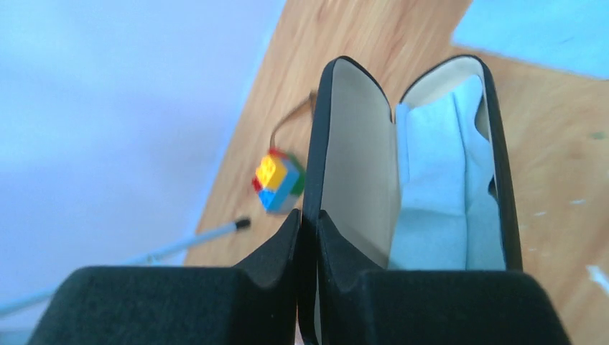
1. Can you see whether point (553, 291) or point (309, 260) is farther from the camera?
point (553, 291)
2. Camera-to-point (412, 90) range? Give it in inches. Number only.
7.4
3. Find the depth of point (509, 127). Give it in inches. Number only.
9.3
